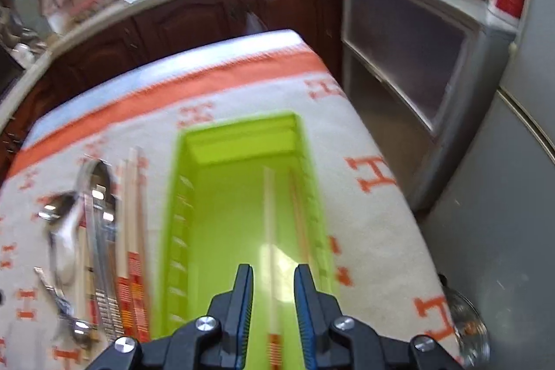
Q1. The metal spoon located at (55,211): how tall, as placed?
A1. 0.6 inches

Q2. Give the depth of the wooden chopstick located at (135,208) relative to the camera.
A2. 10.0 inches

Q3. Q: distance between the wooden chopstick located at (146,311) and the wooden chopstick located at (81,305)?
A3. 3.5 inches

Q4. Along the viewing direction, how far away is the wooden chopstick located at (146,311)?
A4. 7.6 inches

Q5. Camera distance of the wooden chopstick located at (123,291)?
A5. 7.9 inches

